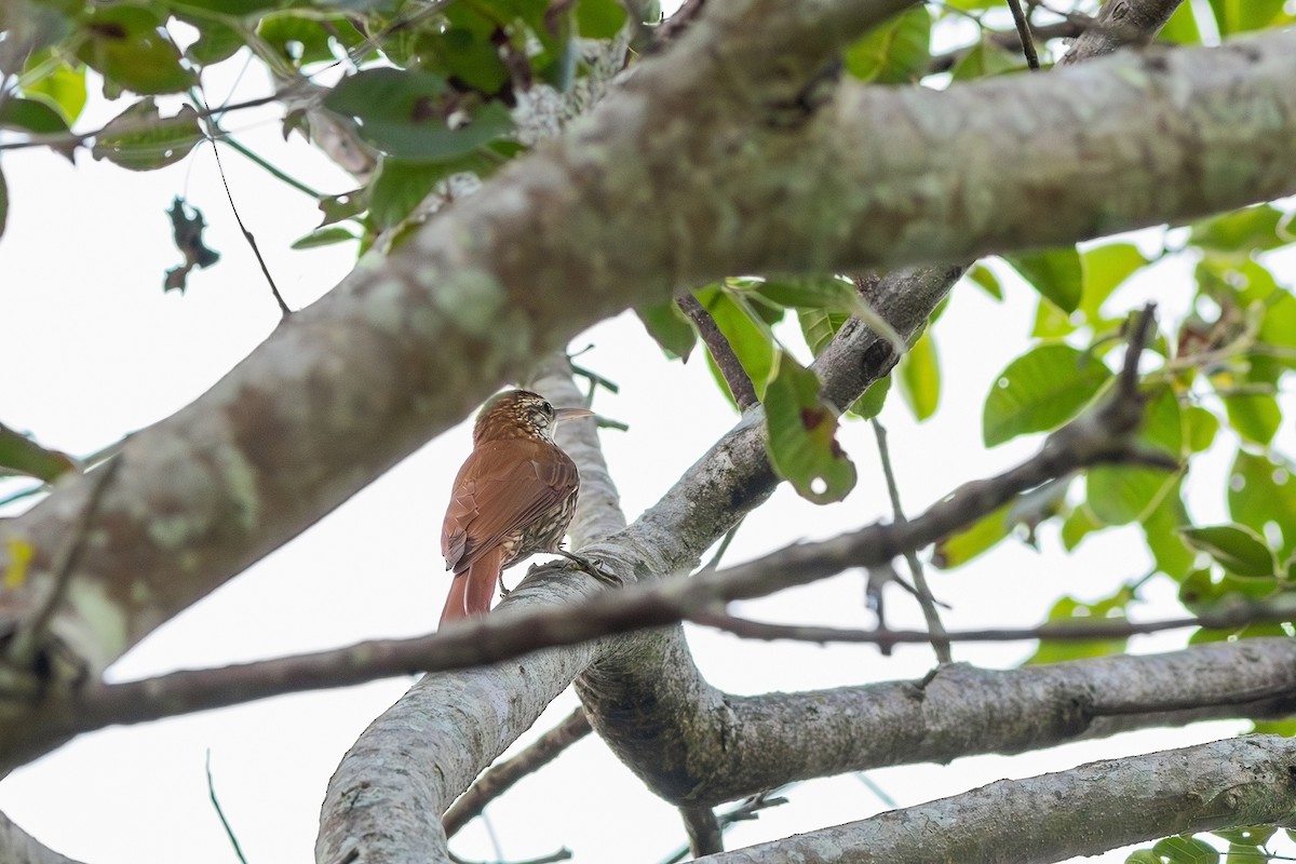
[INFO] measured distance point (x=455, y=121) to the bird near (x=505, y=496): 57.6 centimetres
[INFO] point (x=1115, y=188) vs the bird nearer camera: Point (x=1115, y=188)
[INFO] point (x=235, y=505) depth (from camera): 63.1 centimetres
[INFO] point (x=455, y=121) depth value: 75.5 centimetres
